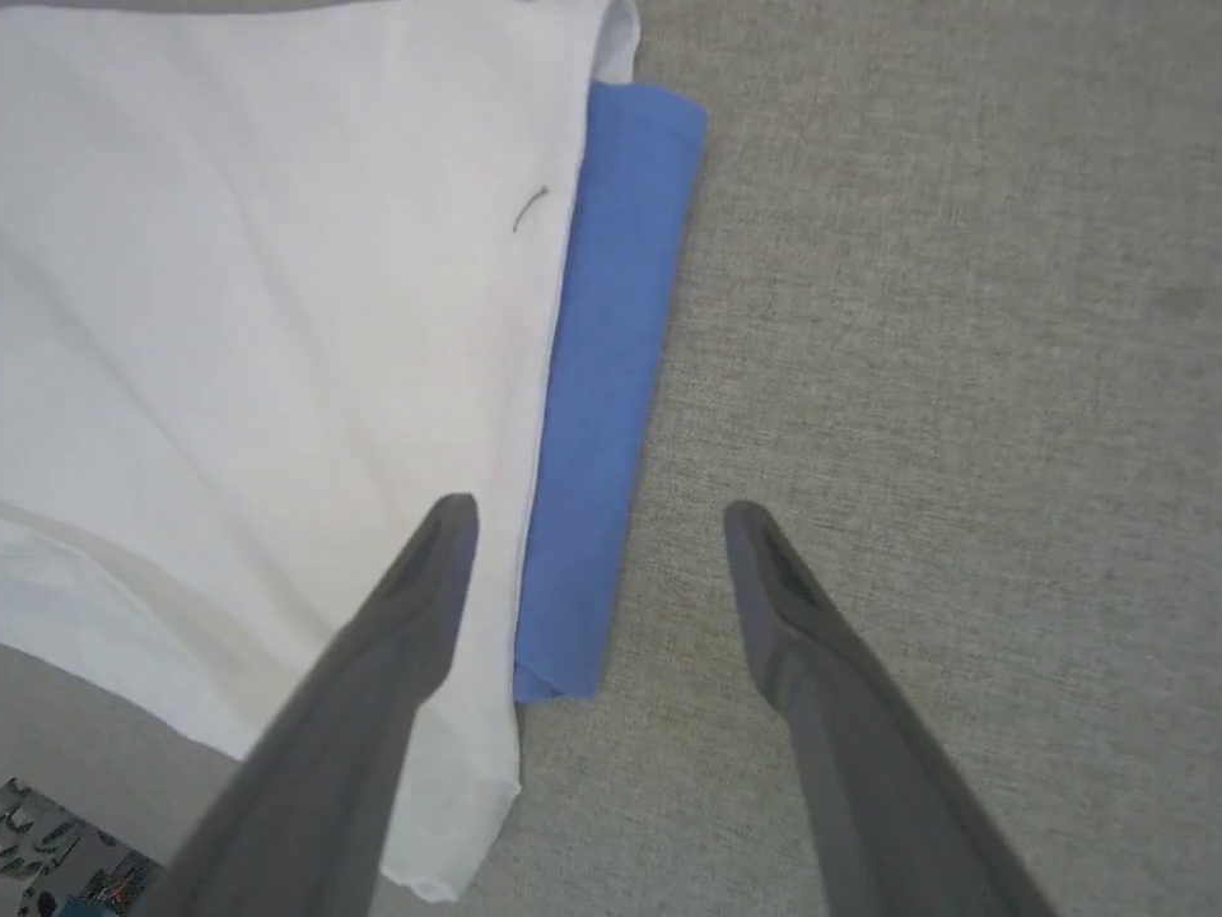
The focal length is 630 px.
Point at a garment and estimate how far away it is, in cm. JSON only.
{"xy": [644, 122], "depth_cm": 15.1}
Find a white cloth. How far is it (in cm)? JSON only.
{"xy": [197, 278], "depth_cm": 18.2}
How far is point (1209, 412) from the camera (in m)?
0.12
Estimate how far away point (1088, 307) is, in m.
0.13
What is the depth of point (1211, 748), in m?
0.12
